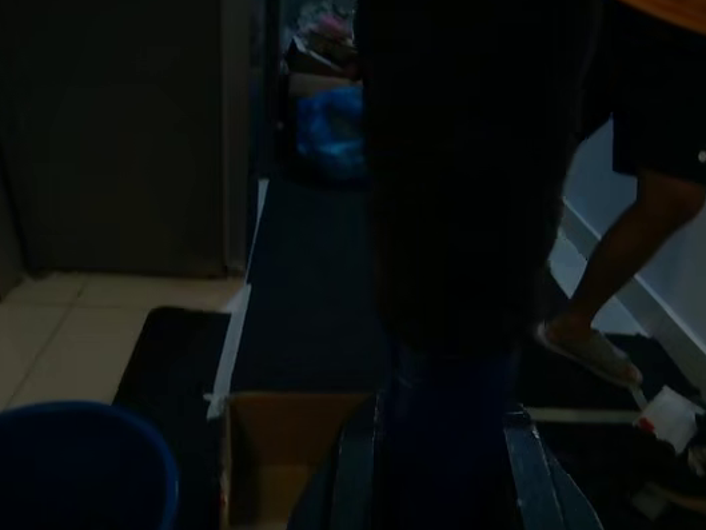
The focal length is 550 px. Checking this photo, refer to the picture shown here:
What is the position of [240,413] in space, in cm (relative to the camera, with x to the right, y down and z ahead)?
(-17.1, 22.8, 83.6)

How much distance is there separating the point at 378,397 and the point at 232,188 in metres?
1.21

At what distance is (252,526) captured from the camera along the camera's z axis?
0.80 metres

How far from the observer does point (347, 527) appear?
0.07 metres

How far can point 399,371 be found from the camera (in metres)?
0.07

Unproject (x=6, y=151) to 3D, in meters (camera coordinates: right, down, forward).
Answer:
(-0.712, -0.233, 1.151)

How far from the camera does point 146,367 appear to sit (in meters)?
1.08

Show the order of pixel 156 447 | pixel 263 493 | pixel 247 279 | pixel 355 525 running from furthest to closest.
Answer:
pixel 247 279 > pixel 263 493 > pixel 156 447 > pixel 355 525

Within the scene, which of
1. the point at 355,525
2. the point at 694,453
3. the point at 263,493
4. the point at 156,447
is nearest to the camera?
the point at 355,525

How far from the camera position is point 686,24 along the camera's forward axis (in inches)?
38.86

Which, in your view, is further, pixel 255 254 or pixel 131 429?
pixel 255 254

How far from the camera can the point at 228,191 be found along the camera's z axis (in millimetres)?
1252

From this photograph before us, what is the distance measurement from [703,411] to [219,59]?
1268 millimetres

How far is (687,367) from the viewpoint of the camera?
1.26 meters

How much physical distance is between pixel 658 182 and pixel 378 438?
1156mm

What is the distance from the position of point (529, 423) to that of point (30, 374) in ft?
3.76

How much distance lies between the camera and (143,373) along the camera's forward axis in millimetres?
1066

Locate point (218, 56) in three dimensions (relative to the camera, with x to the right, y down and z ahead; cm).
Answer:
(-26.7, -41.4, 110.3)

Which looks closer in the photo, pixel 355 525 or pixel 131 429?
pixel 355 525

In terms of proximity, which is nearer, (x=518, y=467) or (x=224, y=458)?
(x=518, y=467)

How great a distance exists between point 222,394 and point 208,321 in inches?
9.18

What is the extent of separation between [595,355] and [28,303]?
1281mm

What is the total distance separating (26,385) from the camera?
1006mm
